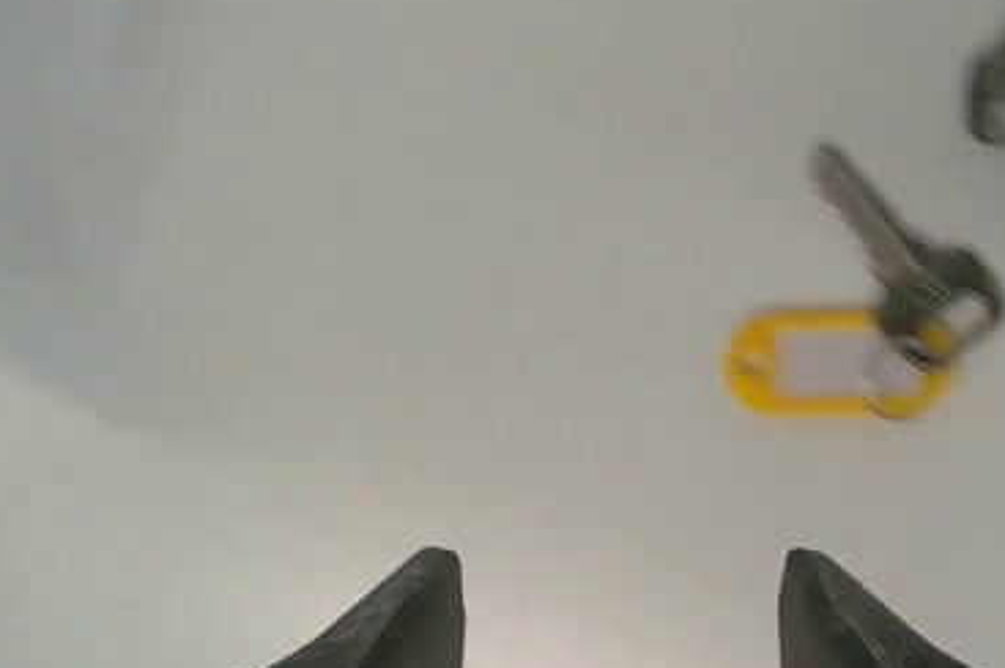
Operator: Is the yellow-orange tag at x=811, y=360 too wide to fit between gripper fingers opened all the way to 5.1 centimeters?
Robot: nope
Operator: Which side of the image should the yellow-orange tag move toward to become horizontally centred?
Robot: left
